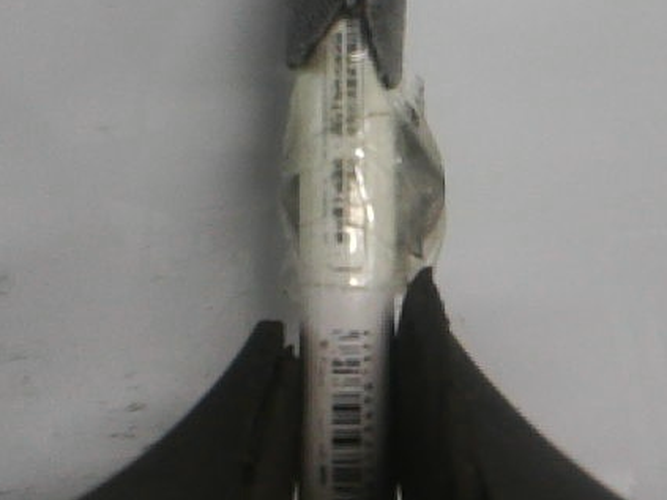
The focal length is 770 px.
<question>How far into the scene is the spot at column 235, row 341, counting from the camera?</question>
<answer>17.7 cm</answer>
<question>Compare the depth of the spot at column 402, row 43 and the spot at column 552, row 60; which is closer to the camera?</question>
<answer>the spot at column 402, row 43</answer>
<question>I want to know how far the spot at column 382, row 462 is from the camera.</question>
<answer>11.5 cm</answer>
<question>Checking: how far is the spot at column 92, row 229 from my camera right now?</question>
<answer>16.6 cm</answer>
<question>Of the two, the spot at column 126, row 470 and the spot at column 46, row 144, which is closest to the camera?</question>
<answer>the spot at column 126, row 470</answer>
